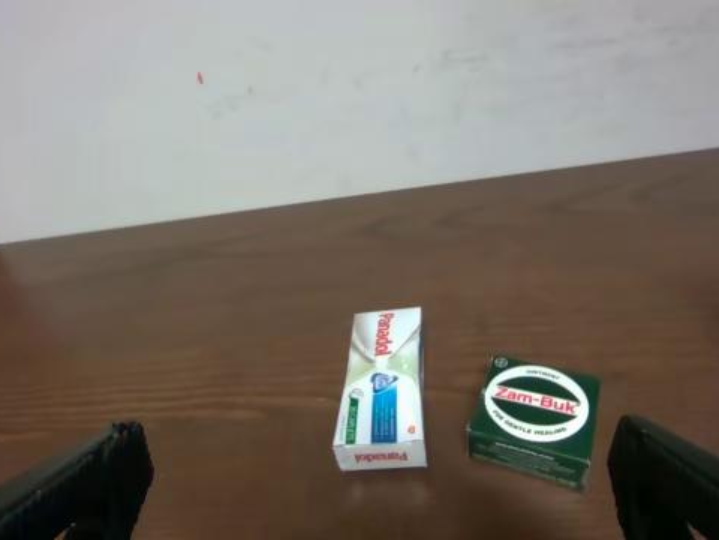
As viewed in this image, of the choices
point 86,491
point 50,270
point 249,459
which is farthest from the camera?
point 50,270

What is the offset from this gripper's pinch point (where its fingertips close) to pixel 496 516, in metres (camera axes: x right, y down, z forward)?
(0.069, 0.091, 0.148)

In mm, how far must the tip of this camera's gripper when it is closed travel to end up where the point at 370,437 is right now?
182

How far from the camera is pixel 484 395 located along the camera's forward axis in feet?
0.921

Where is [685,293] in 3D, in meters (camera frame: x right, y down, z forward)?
(0.248, 0.018, 0.364)

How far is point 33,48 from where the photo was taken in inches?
21.19

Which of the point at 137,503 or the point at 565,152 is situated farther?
the point at 565,152

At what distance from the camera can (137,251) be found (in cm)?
57.7

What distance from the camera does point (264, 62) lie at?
1.771 ft

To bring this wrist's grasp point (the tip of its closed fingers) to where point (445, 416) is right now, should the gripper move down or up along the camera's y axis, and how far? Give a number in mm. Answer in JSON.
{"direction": "down", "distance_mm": 57}

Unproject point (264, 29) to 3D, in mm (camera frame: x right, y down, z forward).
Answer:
(-102, -258, 522)

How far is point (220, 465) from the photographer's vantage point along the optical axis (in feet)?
0.976

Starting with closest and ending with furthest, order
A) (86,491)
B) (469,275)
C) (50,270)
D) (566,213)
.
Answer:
(86,491) → (469,275) → (566,213) → (50,270)

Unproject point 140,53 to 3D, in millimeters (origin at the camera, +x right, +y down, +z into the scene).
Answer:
(-242, -239, 538)

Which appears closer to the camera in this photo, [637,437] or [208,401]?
[637,437]

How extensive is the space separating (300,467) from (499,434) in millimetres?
118

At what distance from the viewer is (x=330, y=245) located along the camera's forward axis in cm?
51.4

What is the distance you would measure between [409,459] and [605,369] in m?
0.147

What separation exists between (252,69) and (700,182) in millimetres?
499

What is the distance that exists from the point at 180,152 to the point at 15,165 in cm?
21.2

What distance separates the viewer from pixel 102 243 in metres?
0.610

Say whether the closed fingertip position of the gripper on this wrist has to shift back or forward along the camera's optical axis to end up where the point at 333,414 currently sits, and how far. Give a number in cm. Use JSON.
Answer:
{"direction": "forward", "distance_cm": 22.3}

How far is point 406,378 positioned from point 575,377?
0.098 m

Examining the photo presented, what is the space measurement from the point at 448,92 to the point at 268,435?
419 mm

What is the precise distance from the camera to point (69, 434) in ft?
1.114

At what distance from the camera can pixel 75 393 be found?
0.375 meters

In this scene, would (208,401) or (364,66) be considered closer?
(208,401)
